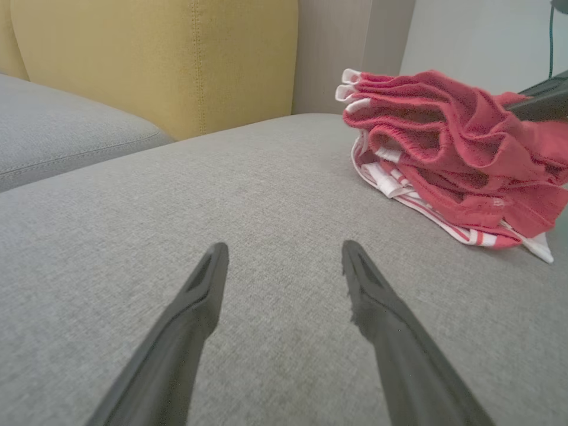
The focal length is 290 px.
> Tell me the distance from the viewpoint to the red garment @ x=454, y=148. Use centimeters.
approx. 20.6 centimeters
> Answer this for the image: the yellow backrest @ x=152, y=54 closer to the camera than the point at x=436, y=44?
yes
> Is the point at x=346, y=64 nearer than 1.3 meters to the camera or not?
yes
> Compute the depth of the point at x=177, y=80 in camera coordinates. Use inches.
approx. 21.4 inches
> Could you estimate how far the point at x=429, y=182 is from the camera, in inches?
approx. 9.1 inches
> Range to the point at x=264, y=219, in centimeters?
approx. 21.0 centimeters
